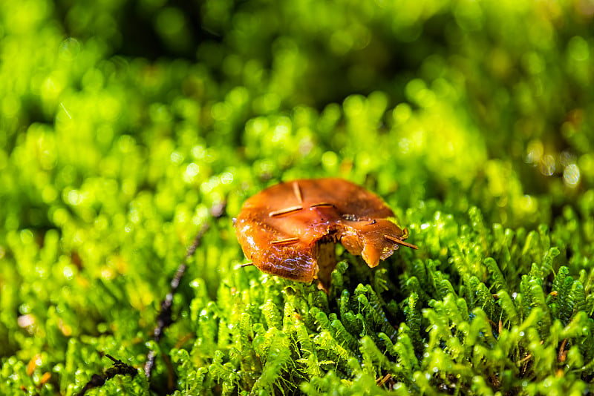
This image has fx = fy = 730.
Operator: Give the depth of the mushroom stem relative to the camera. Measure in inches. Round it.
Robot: Approximately 8 inches
